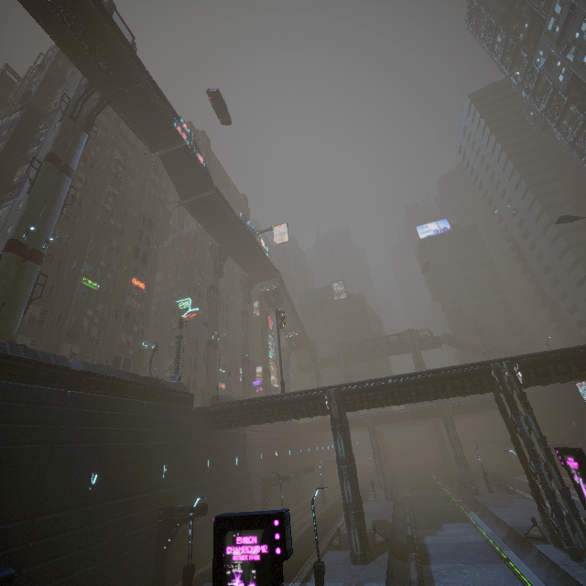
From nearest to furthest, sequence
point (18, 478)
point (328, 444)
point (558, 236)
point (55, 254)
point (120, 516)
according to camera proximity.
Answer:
point (18, 478) → point (120, 516) → point (55, 254) → point (558, 236) → point (328, 444)

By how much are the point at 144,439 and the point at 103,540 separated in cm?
564

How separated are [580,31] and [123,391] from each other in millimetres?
64393

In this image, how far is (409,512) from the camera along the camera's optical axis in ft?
115

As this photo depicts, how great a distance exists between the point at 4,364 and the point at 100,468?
8.15 m

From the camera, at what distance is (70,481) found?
16109 mm

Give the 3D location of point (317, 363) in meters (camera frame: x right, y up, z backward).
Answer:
(5.72, -16.53, -69.12)

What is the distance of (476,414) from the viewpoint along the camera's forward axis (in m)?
67.3

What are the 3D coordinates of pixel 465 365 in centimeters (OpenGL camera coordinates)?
(1372, -579, -2330)

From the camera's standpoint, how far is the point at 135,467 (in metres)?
20.2

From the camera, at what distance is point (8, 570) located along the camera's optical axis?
1020 centimetres

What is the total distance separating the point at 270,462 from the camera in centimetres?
4038

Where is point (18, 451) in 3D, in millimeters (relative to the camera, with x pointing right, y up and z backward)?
(-13154, -7620, -14055)

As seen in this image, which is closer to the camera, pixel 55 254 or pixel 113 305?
pixel 55 254

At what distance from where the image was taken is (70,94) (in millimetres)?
35344

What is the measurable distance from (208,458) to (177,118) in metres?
36.3

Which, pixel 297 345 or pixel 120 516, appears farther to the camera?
pixel 297 345

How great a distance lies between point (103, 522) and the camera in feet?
56.4

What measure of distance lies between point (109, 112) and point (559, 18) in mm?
63065

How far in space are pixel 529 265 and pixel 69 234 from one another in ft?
275

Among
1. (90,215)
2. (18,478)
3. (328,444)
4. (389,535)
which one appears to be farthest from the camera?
(328,444)

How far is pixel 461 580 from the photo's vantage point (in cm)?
1936
